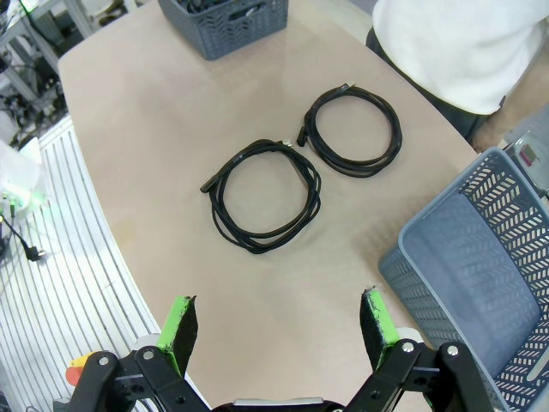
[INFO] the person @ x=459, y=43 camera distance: 39.7 cm
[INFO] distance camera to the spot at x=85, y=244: 59.9 cm
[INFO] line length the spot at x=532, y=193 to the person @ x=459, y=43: 27.2 cm
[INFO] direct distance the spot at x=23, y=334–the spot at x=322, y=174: 76.7 cm
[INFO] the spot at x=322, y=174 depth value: 47.0 cm
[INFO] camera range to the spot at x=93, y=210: 62.3 cm
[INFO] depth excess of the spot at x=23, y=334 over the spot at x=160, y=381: 44.8 cm
